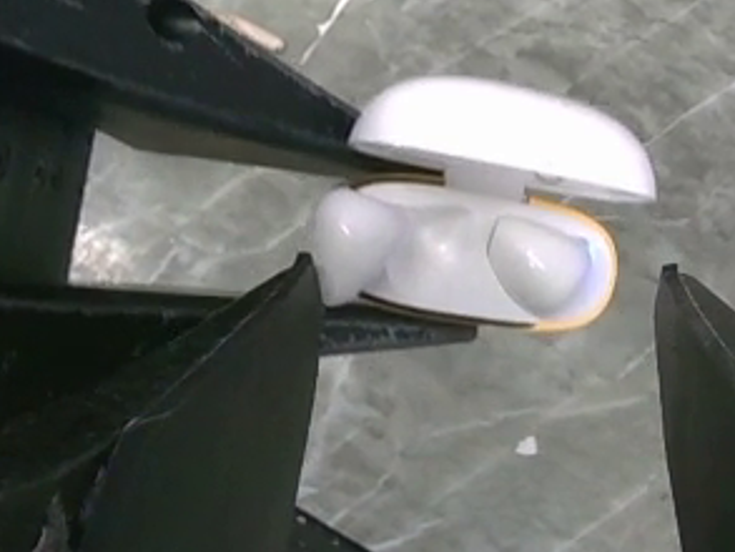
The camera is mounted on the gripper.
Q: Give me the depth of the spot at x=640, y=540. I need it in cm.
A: Approximately 43.9 cm.
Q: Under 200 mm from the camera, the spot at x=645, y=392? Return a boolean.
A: false
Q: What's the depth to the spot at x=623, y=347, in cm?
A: About 42.8 cm.
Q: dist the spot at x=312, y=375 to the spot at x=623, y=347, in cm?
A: It's about 30.5 cm.
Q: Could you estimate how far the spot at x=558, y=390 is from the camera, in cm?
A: It's about 43.0 cm away.
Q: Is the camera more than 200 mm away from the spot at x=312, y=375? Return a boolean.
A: false
